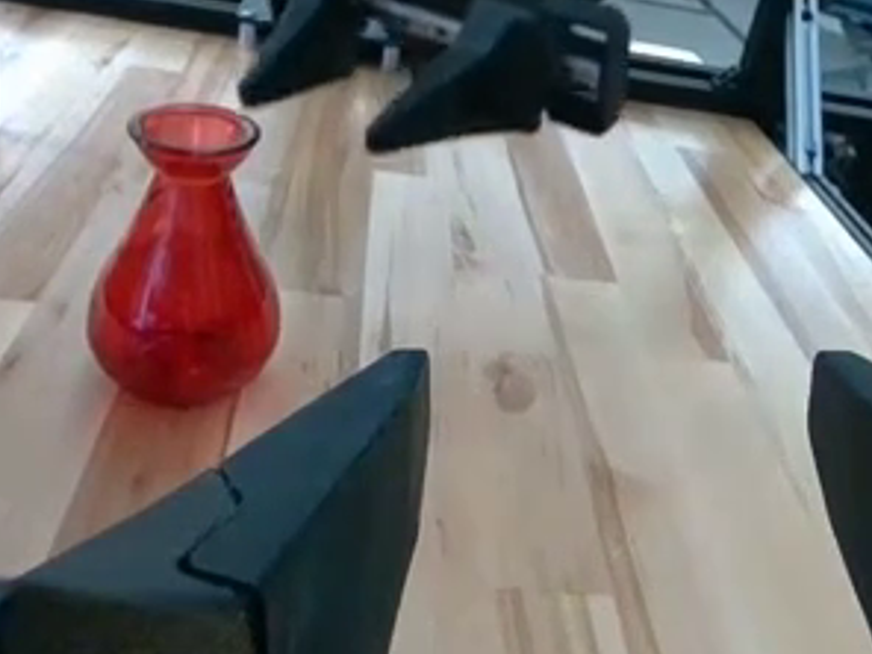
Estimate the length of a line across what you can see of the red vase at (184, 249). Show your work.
Real span ≈ 10.8 cm
Opposite edges: (184, 104), (184, 405)
Span in the image = 405 − 104 = 301 px
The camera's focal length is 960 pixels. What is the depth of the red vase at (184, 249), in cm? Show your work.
Depth = focal length × real span / span in the image = 960 × 10.8 / 301 = 34.4 cm
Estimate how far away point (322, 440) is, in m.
0.081
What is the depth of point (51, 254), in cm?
42.3
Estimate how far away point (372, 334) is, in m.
0.422
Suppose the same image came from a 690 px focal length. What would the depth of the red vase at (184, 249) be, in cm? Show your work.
Depth = focal length × real span / span in the image = 690 × 10.8 / 301 = 24.8 cm
